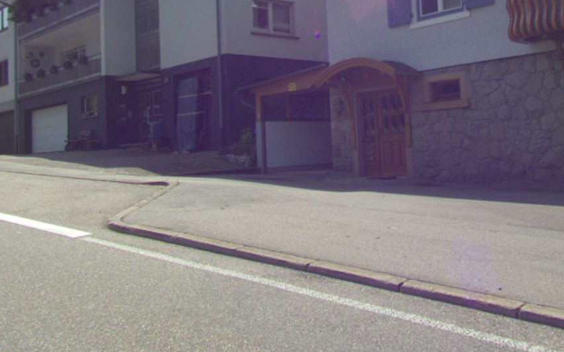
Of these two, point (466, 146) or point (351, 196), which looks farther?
point (466, 146)

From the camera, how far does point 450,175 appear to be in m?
13.6

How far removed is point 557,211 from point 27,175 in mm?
12909

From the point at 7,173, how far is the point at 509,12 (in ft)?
43.6

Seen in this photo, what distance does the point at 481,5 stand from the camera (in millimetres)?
12675

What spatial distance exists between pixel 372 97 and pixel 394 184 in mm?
2346

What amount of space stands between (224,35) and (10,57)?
660 inches

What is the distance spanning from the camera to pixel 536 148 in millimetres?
12021

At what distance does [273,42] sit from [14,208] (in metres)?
13.5

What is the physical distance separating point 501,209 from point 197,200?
15.3 ft

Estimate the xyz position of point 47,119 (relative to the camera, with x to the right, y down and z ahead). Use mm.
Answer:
(-10657, -2600, 31023)

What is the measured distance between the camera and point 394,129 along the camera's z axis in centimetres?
1690

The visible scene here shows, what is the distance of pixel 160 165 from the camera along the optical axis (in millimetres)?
19732

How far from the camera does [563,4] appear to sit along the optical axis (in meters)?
10.2

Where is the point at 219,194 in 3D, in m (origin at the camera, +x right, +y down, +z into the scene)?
(-1.04, 0.29, 11.55)

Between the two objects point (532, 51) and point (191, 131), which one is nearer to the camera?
point (532, 51)

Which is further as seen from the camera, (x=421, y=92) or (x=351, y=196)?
(x=421, y=92)

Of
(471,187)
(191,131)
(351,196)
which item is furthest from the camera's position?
(191,131)

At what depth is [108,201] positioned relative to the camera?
11.4 meters

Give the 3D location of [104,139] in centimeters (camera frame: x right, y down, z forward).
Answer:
(-677, -141, 2588)

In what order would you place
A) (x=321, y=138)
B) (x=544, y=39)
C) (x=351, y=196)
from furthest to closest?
(x=321, y=138), (x=351, y=196), (x=544, y=39)

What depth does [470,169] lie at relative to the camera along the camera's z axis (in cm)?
1326

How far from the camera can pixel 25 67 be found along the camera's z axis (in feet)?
108
